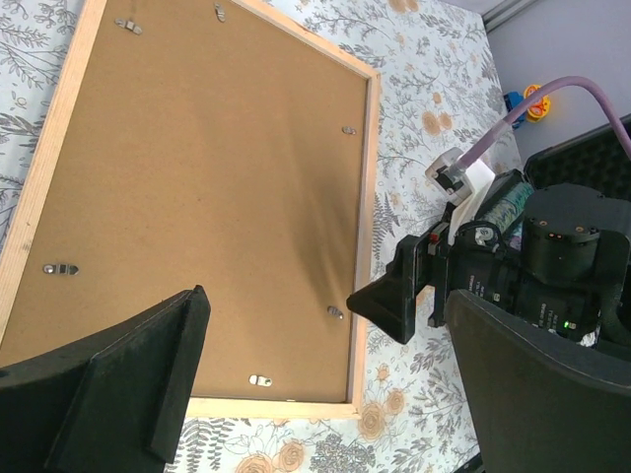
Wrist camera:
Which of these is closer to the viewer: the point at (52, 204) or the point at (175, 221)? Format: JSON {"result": "point at (52, 204)"}
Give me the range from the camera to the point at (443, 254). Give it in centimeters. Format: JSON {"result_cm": 35.9}
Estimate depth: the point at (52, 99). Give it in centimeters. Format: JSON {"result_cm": 34.9}
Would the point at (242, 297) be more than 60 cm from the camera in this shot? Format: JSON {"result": false}
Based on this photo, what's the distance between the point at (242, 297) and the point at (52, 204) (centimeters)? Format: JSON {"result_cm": 17.6}
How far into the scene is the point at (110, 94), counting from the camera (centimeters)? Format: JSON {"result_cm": 38.5}
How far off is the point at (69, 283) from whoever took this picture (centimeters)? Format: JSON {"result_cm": 33.6}
